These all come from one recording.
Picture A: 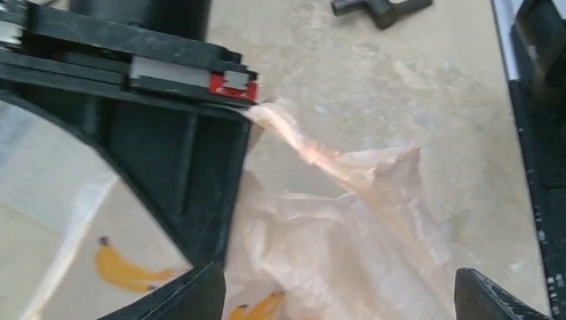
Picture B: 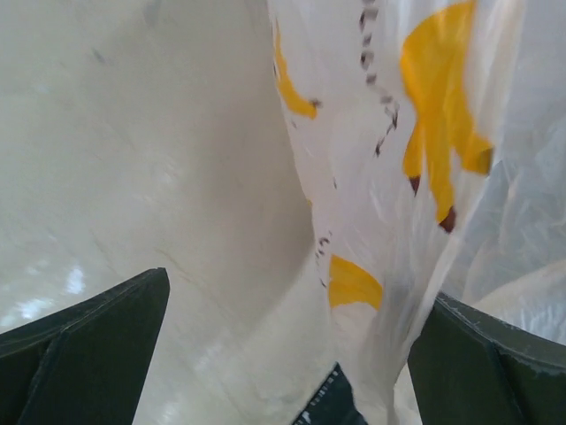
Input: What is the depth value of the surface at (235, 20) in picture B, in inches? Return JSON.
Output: {"result_in": 14.7}
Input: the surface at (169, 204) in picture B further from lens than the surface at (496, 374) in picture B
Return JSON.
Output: {"result": true}
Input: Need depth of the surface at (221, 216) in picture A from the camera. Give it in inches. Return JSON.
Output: {"result_in": 9.1}
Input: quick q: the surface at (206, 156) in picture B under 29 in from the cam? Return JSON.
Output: {"result": true}
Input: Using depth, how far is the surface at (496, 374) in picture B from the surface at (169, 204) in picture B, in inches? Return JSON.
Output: {"result_in": 12.4}
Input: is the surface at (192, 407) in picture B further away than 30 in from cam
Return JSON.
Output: {"result": false}
